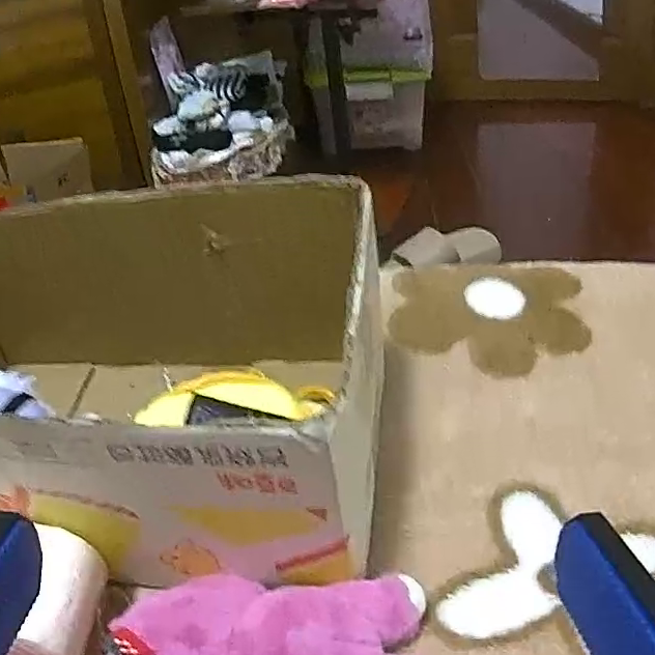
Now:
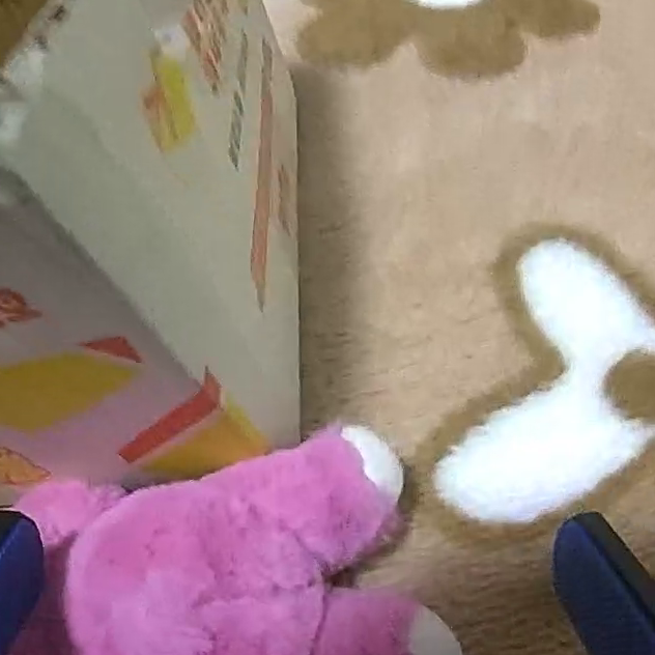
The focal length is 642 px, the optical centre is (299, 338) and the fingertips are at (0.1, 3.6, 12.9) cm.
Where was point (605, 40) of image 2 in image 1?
[590, 358]
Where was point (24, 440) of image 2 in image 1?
[226, 549]
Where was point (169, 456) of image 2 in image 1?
[302, 571]
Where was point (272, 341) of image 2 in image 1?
[364, 521]
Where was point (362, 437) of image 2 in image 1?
[408, 580]
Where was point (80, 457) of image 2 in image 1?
[250, 563]
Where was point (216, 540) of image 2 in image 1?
[337, 613]
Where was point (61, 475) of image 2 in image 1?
[229, 571]
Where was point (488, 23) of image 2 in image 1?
[517, 336]
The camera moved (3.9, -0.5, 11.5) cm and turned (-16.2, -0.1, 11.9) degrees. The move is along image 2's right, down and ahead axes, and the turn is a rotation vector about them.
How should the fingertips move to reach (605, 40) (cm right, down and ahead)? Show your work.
Match in image 1: (590, 358)
Lens distortion: too large to triangulate
Depth: about 18.7 cm
Right of the camera: about 10.7 cm
Down from the camera: about -10.3 cm
Offset = (right, down, depth) - fingertips = (10.7, -10.3, 18.7) - (0.1, 3.6, 12.9) = (10.6, -13.9, 5.8) cm
Would closing now pinch that exact spot? no
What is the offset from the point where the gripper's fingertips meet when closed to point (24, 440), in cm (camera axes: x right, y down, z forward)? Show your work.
Match in image 1: (226, 549)
Lens distortion: too large to triangulate
Depth: about 11.8 cm
Right of the camera: about -5.5 cm
Down from the camera: about 2.0 cm
Offset = (right, down, depth) - fingertips = (-5.5, 2.0, 11.8) - (0.1, 3.6, 12.9) = (-5.6, -1.6, -1.1) cm
Would closing now pinch that exact spot? no
